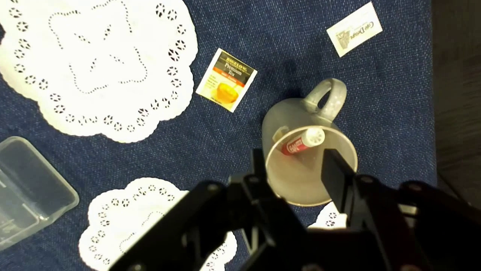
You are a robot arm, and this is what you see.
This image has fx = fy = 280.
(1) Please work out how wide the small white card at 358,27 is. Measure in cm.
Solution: 3.7 cm, roughly.
